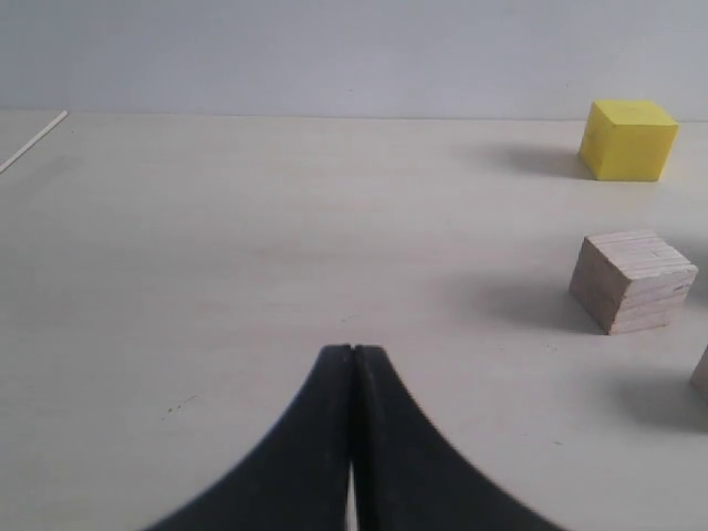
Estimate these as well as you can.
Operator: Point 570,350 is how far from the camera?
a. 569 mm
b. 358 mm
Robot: b
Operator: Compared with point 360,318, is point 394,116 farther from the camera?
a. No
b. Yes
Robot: b
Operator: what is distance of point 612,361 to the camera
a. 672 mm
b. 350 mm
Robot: b
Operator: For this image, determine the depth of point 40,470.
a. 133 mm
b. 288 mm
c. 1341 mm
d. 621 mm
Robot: b
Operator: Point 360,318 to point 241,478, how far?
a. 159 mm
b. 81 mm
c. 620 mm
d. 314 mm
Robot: d
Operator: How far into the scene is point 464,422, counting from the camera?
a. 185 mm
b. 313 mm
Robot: b
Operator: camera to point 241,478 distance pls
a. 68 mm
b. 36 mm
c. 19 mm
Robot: a
